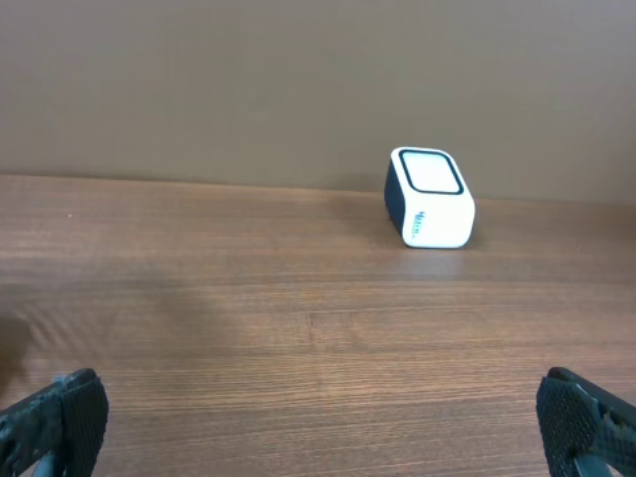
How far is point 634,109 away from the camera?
0.637 metres

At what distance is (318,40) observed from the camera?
0.533 m

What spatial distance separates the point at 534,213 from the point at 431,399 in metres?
0.442

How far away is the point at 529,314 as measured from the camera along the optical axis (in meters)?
0.425

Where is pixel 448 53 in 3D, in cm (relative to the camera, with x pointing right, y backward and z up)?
(17.2, -56.0, 24.3)

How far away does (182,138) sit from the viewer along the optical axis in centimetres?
57.8

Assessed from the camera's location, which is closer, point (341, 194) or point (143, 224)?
point (143, 224)

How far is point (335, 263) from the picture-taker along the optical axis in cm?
46.6

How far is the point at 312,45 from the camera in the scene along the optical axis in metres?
0.536

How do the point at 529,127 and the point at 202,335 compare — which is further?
the point at 529,127

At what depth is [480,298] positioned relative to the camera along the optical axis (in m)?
0.440

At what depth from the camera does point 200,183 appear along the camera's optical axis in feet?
1.984

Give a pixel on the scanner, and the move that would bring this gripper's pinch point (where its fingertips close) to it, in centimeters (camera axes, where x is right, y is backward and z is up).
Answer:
[432, 199], offset (13.2, -40.2, 7.9)

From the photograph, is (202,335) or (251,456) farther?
(202,335)

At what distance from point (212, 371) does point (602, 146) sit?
0.675m

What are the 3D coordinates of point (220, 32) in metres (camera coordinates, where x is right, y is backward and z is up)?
(-0.116, -0.515, 0.246)

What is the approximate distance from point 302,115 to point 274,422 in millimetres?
412

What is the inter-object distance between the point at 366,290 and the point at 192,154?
1.047 feet
